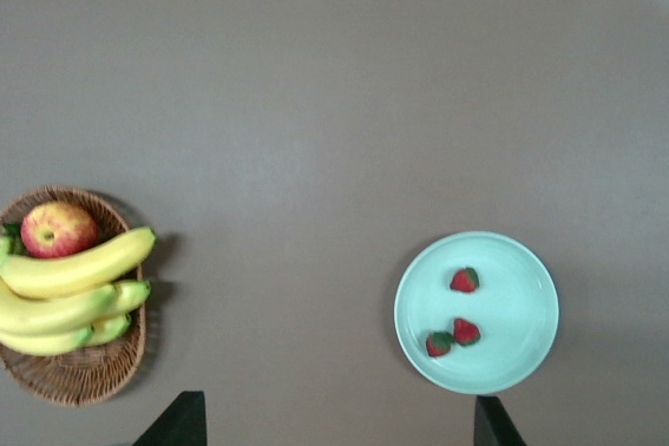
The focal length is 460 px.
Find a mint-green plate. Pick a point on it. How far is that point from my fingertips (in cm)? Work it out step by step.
Where the fingertips would meet: pixel (340, 421), depth ≈ 16.4 cm
Mint-green plate: pixel (513, 308), depth ≈ 57.1 cm
Ahead = object depth - fingertip depth = 57.1 - 16.4 = 40.7 cm
Right of the fingertips ≈ 19.1 cm
Down from the fingertips ≈ 1.3 cm
Distance = √(ahead² + right² + down²) = √(40.7² + 19.1² + 1.3²) = 45.0 cm
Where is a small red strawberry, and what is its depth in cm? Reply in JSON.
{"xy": [466, 332], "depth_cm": 55.8}
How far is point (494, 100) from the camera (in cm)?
56.0
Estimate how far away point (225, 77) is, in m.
0.570
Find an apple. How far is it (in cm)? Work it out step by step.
Position in the image: (57, 228)
Opposite edges: (58, 201), (58, 256)
Size in pixels = 256 - 201 = 55 px
Physical size ≈ 6.5 cm
Depth = focal length · physical size / size in pixels = 460 · 6.5 / 55 = 54.4 cm
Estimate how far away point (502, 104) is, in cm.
56.0
